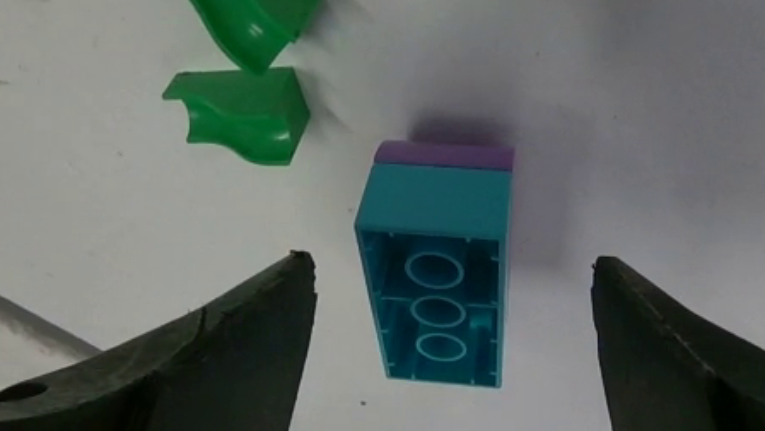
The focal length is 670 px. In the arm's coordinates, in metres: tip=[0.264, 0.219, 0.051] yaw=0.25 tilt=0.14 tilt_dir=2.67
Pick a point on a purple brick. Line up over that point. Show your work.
Purple brick: at (485, 158)
Spot straight below the gripper: (450, 268)
Error right in the image ≈ 0.006 m
Error up in the image ≈ 0.014 m
Image right, in the arm's axes = (cos(yaw), sin(yaw)) = (cos(0.25), sin(0.25)) = (0.969, 0.247)
Image up, in the arm's axes = (-sin(yaw), cos(yaw)) = (-0.247, 0.969)
Move = error right × image right + error up × image up = 0.006 × (0.969, 0.247) + 0.014 × (-0.247, 0.969) = (0.002, 0.015) m
Goal = tip + move = (0.264, 0.219) + (0.002, 0.015) = (0.266, 0.234) m
Length of the move = √(0.002² + 0.015²) = 0.015 m
Lined up to begin with (within 0.02 m)? 0.015 < 0.02, so yes
